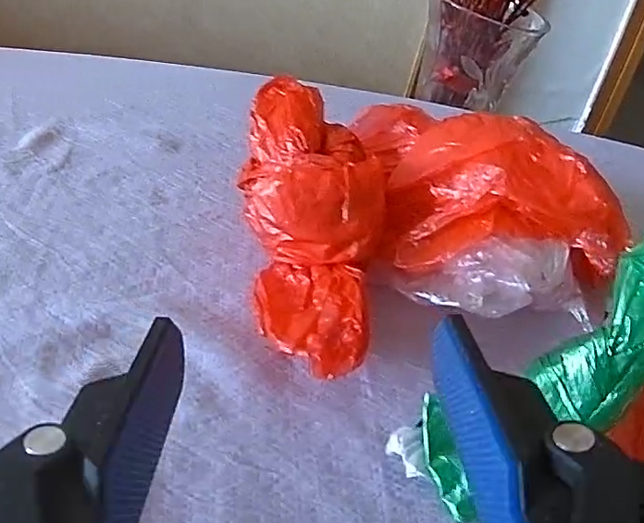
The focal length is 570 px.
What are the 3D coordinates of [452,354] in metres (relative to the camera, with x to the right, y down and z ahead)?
(0.024, 0.017, 0.103)

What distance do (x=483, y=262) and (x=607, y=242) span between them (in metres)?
0.058

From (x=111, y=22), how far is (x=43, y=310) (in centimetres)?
78.7

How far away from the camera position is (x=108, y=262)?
0.242 meters

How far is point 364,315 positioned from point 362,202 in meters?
0.050

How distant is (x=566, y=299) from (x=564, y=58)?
821 millimetres

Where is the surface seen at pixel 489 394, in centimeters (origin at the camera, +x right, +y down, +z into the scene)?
(2.7, 2.2, 8.8)

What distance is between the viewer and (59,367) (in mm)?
199

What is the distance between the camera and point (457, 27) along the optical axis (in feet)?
1.695

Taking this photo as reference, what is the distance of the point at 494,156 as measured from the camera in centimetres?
23.3

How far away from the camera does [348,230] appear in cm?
22.9

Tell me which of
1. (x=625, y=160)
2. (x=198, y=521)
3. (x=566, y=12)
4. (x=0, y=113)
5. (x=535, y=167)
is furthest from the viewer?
(x=566, y=12)

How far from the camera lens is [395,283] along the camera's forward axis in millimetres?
232

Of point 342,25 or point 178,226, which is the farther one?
point 342,25

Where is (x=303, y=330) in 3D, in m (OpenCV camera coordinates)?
(-0.007, 0.024, 0.199)

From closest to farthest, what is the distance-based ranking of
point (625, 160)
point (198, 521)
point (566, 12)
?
point (198, 521)
point (625, 160)
point (566, 12)

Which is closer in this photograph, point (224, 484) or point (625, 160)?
point (224, 484)

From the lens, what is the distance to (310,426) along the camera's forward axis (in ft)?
0.678

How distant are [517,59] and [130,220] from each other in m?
0.456

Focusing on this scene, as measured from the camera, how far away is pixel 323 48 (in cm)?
89.5

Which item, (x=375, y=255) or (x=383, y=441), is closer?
(x=383, y=441)

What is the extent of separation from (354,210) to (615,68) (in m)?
0.916

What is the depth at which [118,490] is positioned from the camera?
68mm
